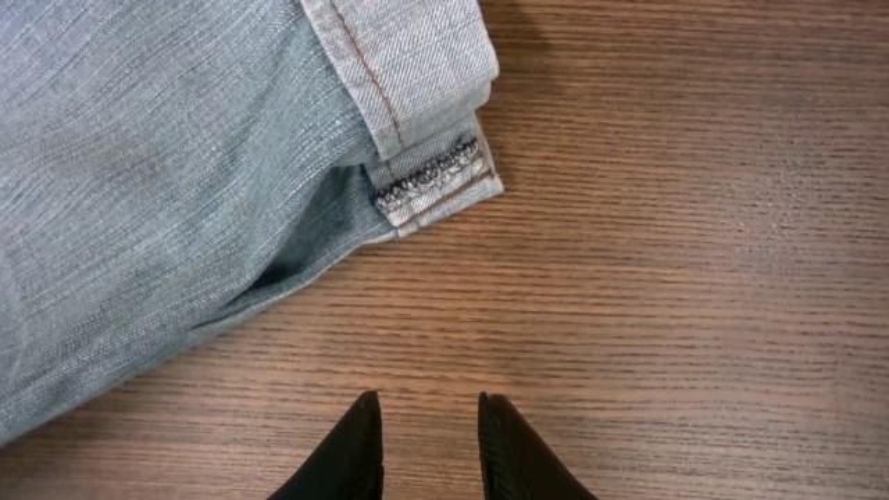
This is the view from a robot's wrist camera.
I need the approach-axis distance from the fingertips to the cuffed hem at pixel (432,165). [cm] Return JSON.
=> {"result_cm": 5.1}
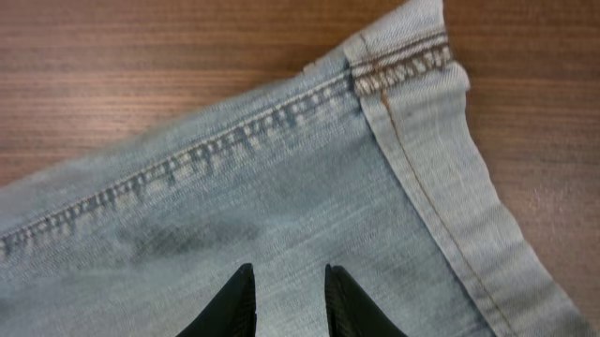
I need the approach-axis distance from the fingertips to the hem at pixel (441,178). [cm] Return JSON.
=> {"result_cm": 5.6}
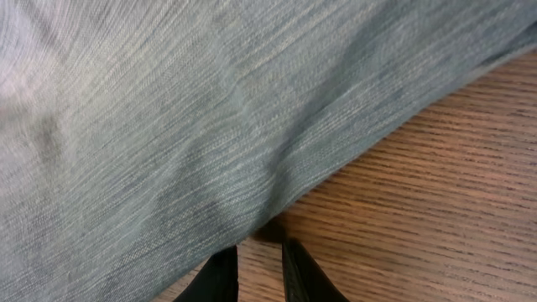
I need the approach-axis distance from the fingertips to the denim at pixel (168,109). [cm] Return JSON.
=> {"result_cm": 3.4}
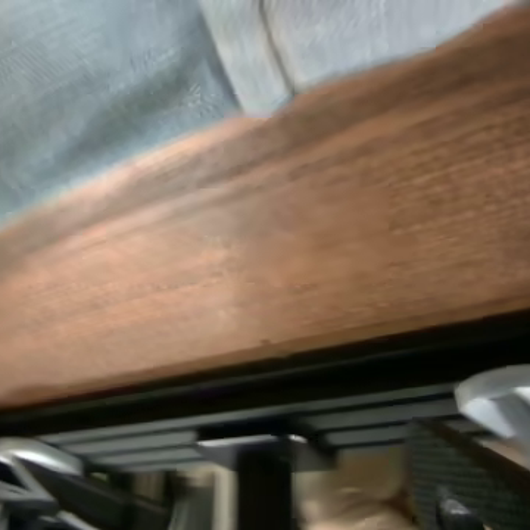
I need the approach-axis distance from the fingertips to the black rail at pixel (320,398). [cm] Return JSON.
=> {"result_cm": 5.7}
